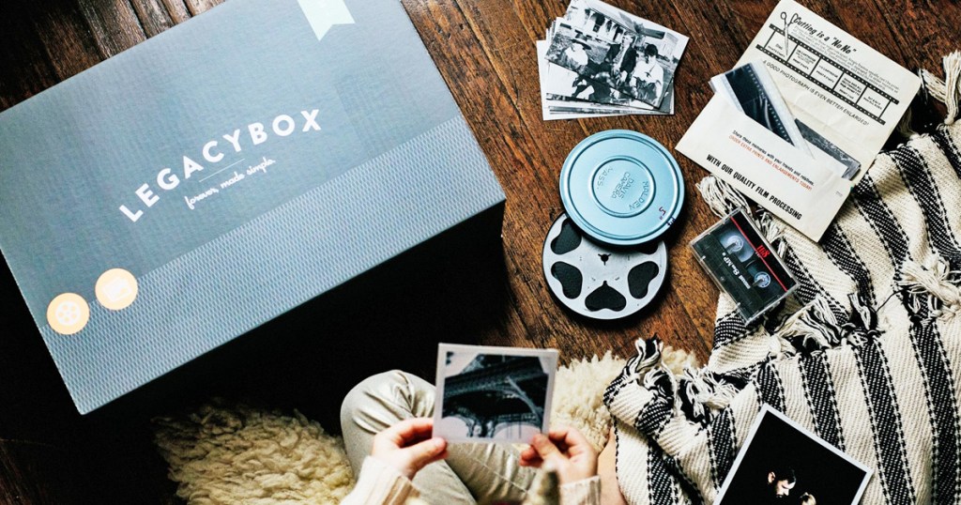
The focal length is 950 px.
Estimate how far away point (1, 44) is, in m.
1.034
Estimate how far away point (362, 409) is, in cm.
89.2
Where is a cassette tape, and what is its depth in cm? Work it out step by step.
Pixel: (744, 265)
Opposite edges: (713, 226), (775, 305)
Size in pixels = sqrt((775 - 713)**2 + (305 - 226)**2) = 100 px
Real size ~ 10.7 cm
Distance = focal length * real size / size in pixels = 950 * 10.7 / 100 = 101.7 cm
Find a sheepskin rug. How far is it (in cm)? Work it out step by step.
Pixel: (319, 456)
Opposite edges: (169, 471), (692, 363)
Size in pixels = sqrt((692 - 169)**2 + (471 - 363)**2) = 534 px
Real size ~ 53.7 cm
Distance = focal length * real size / size in pixels = 950 * 53.7 / 534 = 95.5 cm
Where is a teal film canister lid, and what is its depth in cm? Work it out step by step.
Pixel: (622, 188)
Opposite edges: (561, 168), (680, 206)
Size in pixels = sqrt((680 - 561)**2 + (206 - 168)**2) = 125 px
Real size ~ 13.6 cm
Distance = focal length * real size / size in pixels = 950 * 13.6 / 125 = 103.4 cm
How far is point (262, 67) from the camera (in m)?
0.857
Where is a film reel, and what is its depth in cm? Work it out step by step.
Pixel: (601, 272)
Opposite edges: (542, 257), (659, 287)
Size in pixels = sqrt((659 - 542)**2 + (287 - 257)**2) = 121 px
Real size ~ 13.1 cm
Distance = focal length * real size / size in pixels = 950 * 13.1 / 121 = 102.9 cm
